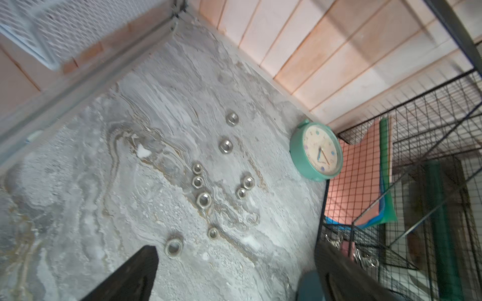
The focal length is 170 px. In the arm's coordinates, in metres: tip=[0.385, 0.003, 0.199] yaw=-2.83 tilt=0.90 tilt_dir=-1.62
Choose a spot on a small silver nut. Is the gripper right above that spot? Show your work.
Small silver nut: pixel (173, 249)
Where the gripper would land: (187, 231)
Offset right in the picture ~ -0.017 m
Offset up in the picture ~ -0.022 m
Picture right, in the arm's axes = (cos(yaw), sin(yaw)) = (cos(-2.83), sin(-2.83)) = (-0.952, -0.307)
Picture up, in the arm's axes = (-sin(yaw), cos(yaw)) = (0.307, -0.952)
Move = offset right * picture right + offset up * picture up = -0.017 * (-0.952, -0.307) + (-0.022) * (0.307, -0.952) = (0.009, 0.026) m
New position = tip + move = (0.385, 0.003) + (0.009, 0.026) = (0.394, 0.029) m
Distance to move = sqrt(0.009**2 + 0.026**2) = 0.028 m
Lined up (within 0.02 m)? 0.028 >= 0.02, so no
